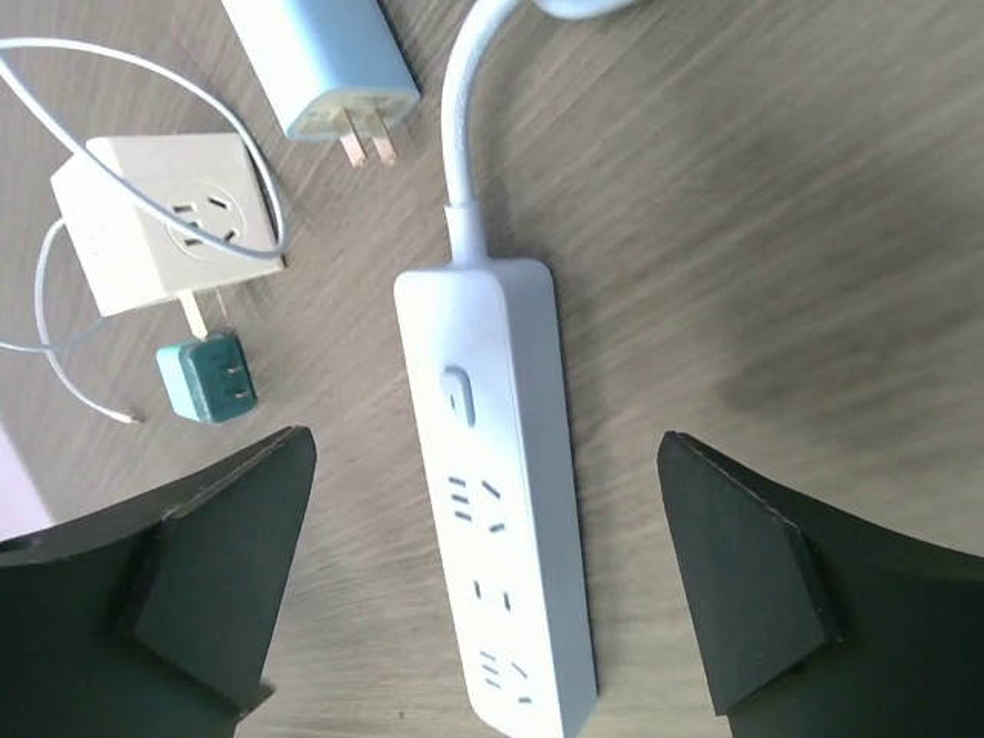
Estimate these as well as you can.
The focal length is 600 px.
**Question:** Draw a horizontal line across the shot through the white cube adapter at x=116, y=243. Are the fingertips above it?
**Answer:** No.

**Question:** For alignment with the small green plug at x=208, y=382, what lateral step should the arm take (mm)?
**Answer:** left by 139

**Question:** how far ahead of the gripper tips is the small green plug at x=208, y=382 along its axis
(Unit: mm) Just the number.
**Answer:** 102

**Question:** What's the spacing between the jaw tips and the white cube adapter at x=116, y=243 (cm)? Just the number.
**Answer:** 17

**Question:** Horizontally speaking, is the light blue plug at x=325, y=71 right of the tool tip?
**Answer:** No.

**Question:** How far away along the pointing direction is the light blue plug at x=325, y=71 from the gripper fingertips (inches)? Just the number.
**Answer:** 3

